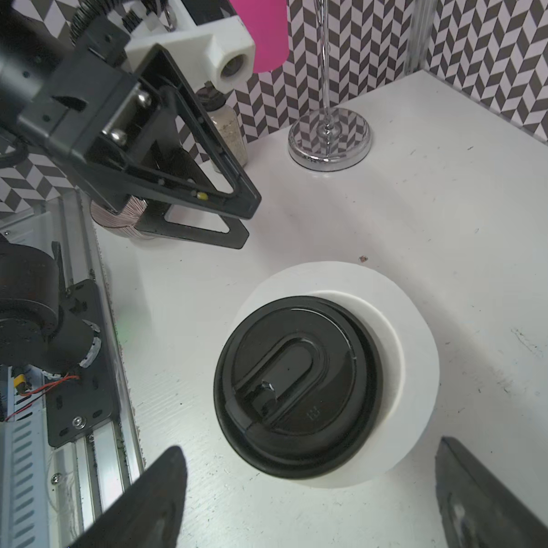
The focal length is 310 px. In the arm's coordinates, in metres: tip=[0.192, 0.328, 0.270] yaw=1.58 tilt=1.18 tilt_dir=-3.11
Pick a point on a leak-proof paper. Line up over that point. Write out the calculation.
Leak-proof paper: pixel (407, 332)
Where the gripper would land: (301, 533)
Gap right in the picture ≈ 0.074 m
Gap up in the picture ≈ 0.087 m
Picture right, in the arm's axes = (cos(yaw), sin(yaw)) = (cos(1.58), sin(1.58)) = (-0.009, 1.000)
Picture up, in the arm's axes = (-sin(yaw), cos(yaw)) = (-1.000, -0.009)
Move = gap right × picture right + gap up × picture up = 0.074 × (-0.009, 1.000) + 0.087 × (-1.000, -0.009) = (-0.088, 0.073) m
Goal = tip + move = (0.192, 0.328) + (-0.088, 0.073) = (0.104, 0.401) m
Length of the move = √((-0.088)² + 0.073²) = 0.114 m
Lined up before moving (within 0.02 m)? 0.114 ≥ 0.02, so no
